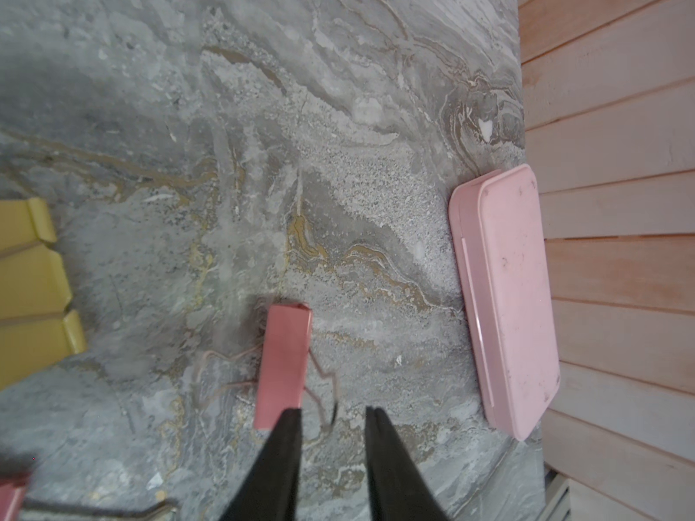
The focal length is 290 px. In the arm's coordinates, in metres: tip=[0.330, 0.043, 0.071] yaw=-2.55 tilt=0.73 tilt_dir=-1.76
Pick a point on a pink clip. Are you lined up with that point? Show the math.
Pink clip: at (283, 361)
Spot straight below the gripper: (281, 374)
Error right in the picture ≈ 0.001 m
Error up in the picture ≈ 0.005 m
Picture right, in the arm's axes = (cos(yaw), sin(yaw)) = (cos(-2.55), sin(-2.55)) = (-0.830, -0.558)
Picture up, in the arm's axes = (-sin(yaw), cos(yaw)) = (0.558, -0.830)
Move = error right * picture right + error up * picture up = 0.001 * (-0.830, -0.558) + 0.005 * (0.558, -0.830) = (0.002, -0.005) m
Goal = tip + move = (0.330, 0.043) + (0.002, -0.005) = (0.332, 0.038) m
Length of the move = sqrt(0.002^2 + (-0.005)^2) = 0.005 m
Lined up (within 0.02 m)? 0.005 < 0.02, so yes
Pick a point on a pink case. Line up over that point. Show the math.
Pink case: at (506, 298)
Spot straight below the gripper: (281, 374)
Error right in the picture ≈ 0.173 m
Error up in the picture ≈ 0.027 m
Picture right, in the arm's axes = (cos(yaw), sin(yaw)) = (cos(-2.55), sin(-2.55)) = (-0.830, -0.558)
Picture up, in the arm's axes = (-sin(yaw), cos(yaw)) = (0.558, -0.830)
Move = error right * picture right + error up * picture up = 0.173 * (-0.830, -0.558) + 0.027 * (0.558, -0.830) = (-0.129, -0.119) m
Goal = tip + move = (0.330, 0.043) + (-0.129, -0.119) = (0.201, -0.076) m
Length of the move = sqrt((-0.129)^2 + (-0.119)^2) = 0.176 m
Lined up already (within 0.02 m)? 0.176 >= 0.02, so no
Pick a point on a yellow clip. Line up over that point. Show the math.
Yellow clip: at (3, 289)
Spot straight below the gripper: (281, 374)
Error right in the picture ≈ -0.090 m
Error up in the picture ≈ 0.040 m
Picture right, in the arm's axes = (cos(yaw), sin(yaw)) = (cos(-2.55), sin(-2.55)) = (-0.830, -0.558)
Picture up, in the arm's axes = (-sin(yaw), cos(yaw)) = (0.558, -0.830)
Move = error right * picture right + error up * picture up = -0.090 * (-0.830, -0.558) + 0.040 * (0.558, -0.830) = (0.097, 0.017) m
Goal = tip + move = (0.330, 0.043) + (0.097, 0.017) = (0.427, 0.060) m
Length of the move = sqrt(0.097^2 + 0.017^2) = 0.098 m
Lined up already (within 0.02 m)? 0.098 >= 0.02, so no
